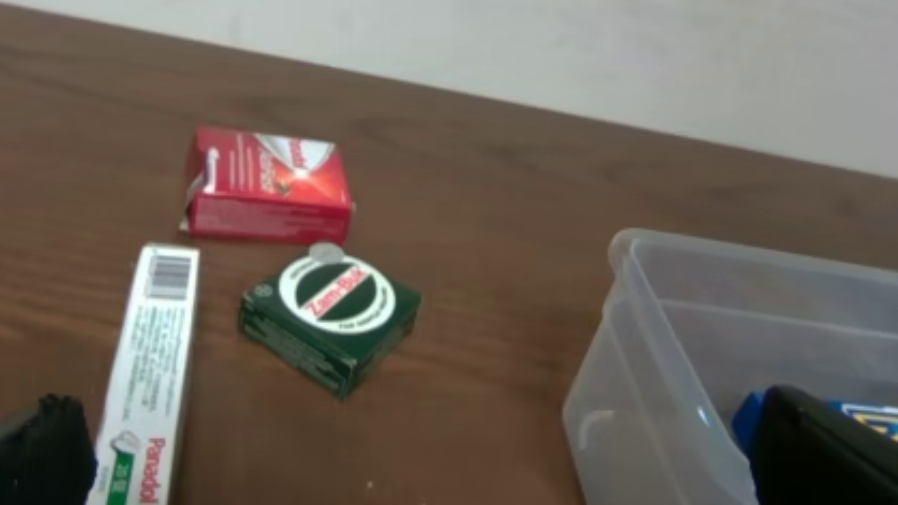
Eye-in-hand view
### Tell me the sideways distance I'd have to cover to line up with the red box at (267, 181). (Unit: cm) Reply in plain English.
Just about 7.6 centimetres left.

### Would a 40 centimetres advance of the TCP along its approach vector fall short of the dark green box at (329, 314)?
No.

### Straight-line distance, gripper fingertips to the white Panadol box at (145, 402)? (Unit: cm) Reply in plain English.
roughly 16.0 centimetres

